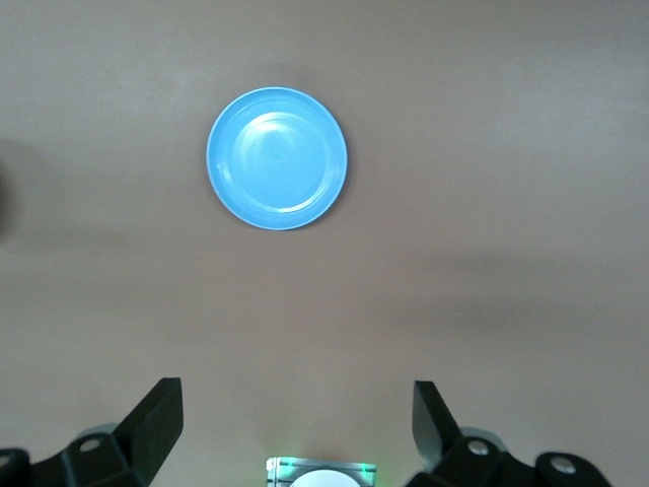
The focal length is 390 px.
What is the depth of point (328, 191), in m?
0.573
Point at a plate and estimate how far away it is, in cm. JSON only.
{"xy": [276, 142], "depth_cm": 56.7}
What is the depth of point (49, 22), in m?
0.543
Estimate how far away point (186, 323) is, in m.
0.637
